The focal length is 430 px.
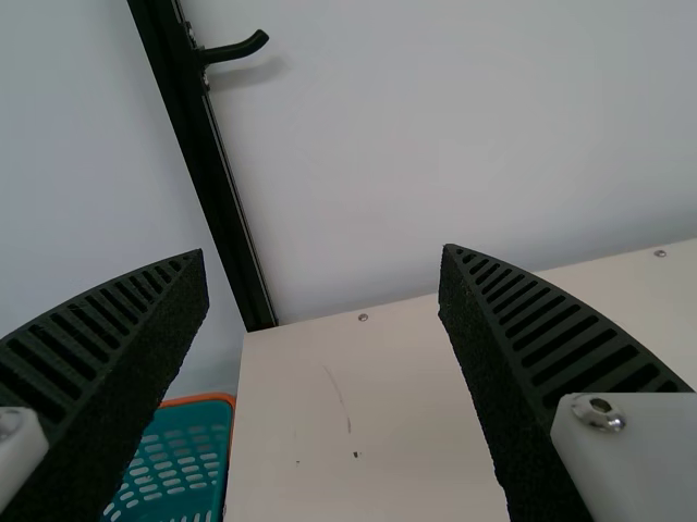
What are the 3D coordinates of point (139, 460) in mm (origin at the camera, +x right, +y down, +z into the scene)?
(-291, 288, 587)

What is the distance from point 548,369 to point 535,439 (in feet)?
0.047

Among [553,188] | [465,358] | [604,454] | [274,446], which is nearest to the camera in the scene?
[604,454]

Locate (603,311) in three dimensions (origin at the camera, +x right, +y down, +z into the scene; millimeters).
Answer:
(316, 71, 522)

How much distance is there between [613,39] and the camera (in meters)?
0.506

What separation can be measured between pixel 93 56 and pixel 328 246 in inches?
13.71

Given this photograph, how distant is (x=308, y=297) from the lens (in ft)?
2.079

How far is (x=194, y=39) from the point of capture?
443 millimetres

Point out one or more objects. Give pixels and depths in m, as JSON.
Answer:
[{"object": "basket", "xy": [180, 469], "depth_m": 0.604}]

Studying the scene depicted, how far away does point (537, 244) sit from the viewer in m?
0.638

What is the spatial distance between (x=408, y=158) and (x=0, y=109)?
468 mm

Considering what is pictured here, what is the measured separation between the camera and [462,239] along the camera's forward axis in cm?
61.8

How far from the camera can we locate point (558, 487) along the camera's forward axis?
0.066 m

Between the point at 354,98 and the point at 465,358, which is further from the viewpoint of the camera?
the point at 354,98

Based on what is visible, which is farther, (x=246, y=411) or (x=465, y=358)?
(x=246, y=411)

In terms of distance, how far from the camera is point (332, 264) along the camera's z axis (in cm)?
61.2

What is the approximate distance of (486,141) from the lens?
55.1cm

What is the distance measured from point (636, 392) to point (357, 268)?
21.39 inches
